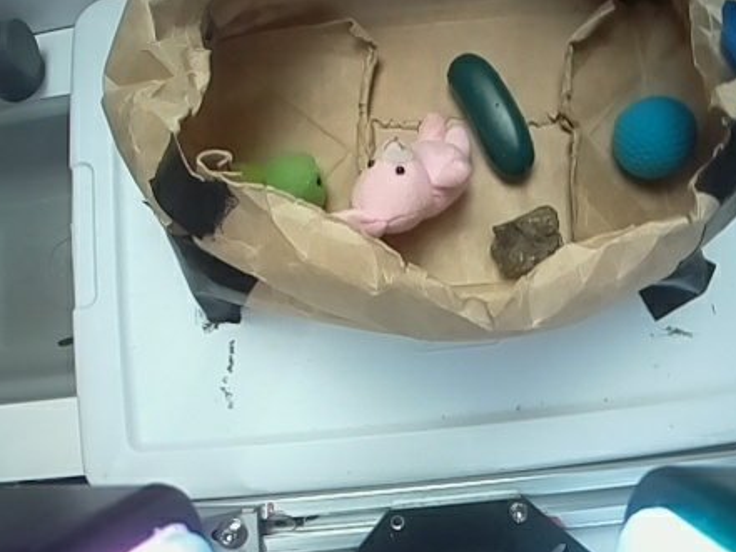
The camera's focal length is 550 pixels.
<question>Need the camera-distance difference: the spot at column 65, row 44 minus the spot at column 548, row 292. (Unit: centimeters) A rough figure will do.</question>
<answer>18 cm</answer>
<question>I want to know how far the white table at column 444, row 386 is from the camera. (Unit: centimeters) A rough figure will do.</question>
<answer>29 cm</answer>
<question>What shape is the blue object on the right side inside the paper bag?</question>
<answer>Round, like a ball</answer>
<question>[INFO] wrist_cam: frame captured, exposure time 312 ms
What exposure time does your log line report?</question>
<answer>312 ms</answer>
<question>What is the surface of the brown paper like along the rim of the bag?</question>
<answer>Crumpled and creased</answer>
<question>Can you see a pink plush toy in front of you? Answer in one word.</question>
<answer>Yes</answer>
<question>Distance of the spot at column 314, row 142 from the lens in centimeters? A rough figure will do.</question>
<answer>32 cm</answer>
